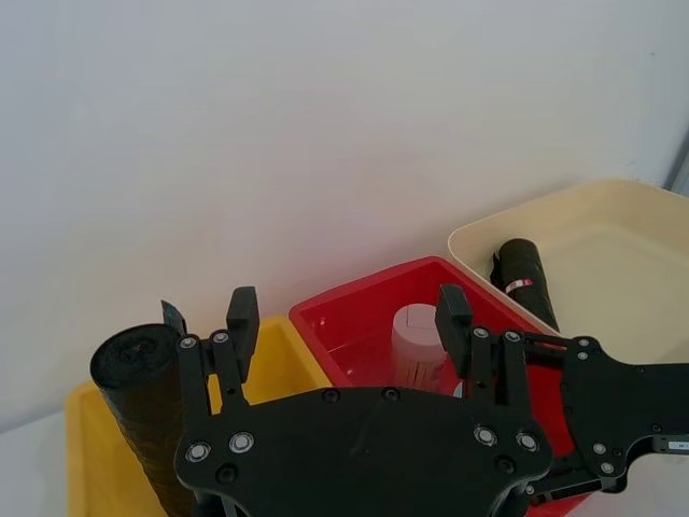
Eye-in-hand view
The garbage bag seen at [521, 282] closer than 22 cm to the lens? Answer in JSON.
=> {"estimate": false}
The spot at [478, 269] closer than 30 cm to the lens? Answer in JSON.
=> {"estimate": false}
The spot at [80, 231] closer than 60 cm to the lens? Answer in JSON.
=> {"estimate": true}
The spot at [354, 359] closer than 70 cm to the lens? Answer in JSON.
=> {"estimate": true}
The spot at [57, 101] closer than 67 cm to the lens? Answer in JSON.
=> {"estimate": true}
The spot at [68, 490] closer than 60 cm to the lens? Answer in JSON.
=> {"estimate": true}
